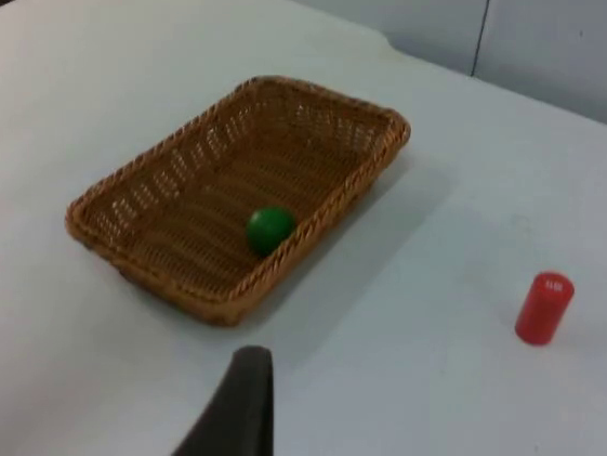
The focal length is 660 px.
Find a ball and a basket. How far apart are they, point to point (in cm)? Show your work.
Ball: pixel (271, 228), depth ≈ 56.8 cm
Basket: pixel (328, 99), depth ≈ 68.4 cm
Difference across the image ≈ 14.4 cm
Depth difference = 68.4 − 56.8 = 11.6 cm
Total distance = √(difference across the image² + depth difference²) = √(14.4² + 11.6²) = 18.5 cm
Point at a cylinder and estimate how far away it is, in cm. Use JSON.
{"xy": [544, 308], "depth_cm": 49.6}
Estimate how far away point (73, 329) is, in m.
0.55
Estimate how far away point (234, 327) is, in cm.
55.0
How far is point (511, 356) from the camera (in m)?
0.52
